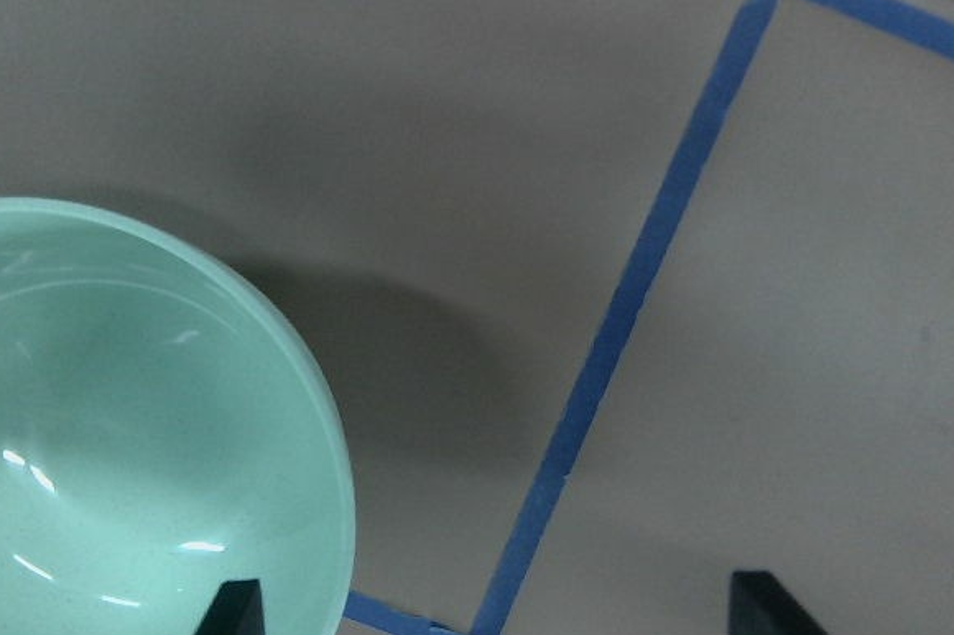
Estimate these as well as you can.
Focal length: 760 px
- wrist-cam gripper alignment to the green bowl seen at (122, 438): 0.109 metres left, then 0.012 metres up
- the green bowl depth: 0.236 metres
